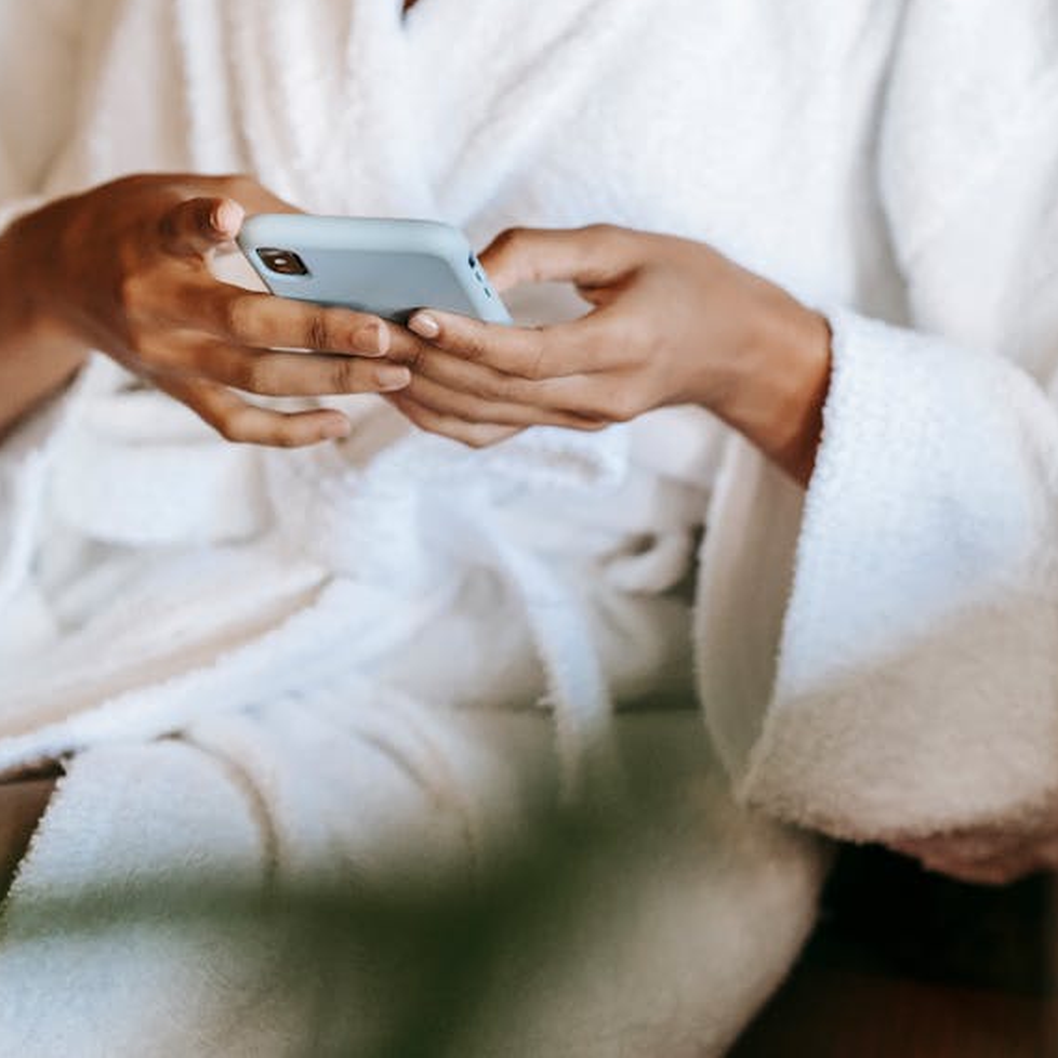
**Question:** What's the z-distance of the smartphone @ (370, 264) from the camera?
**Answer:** 1.40m.

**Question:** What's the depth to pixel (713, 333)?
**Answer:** 1.55m.

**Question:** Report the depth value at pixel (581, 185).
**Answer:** 1.68m.

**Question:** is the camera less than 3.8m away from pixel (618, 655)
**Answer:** Yes.

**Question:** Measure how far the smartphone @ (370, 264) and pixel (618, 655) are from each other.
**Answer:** 0.42m.

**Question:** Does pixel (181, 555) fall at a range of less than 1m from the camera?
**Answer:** No.

